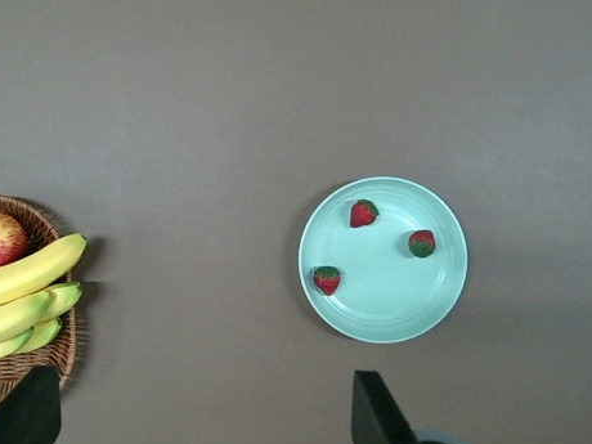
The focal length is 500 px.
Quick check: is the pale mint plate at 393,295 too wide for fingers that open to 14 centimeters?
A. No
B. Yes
B
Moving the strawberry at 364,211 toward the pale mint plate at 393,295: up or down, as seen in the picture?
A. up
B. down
B
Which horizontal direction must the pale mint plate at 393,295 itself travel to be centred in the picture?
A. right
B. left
B
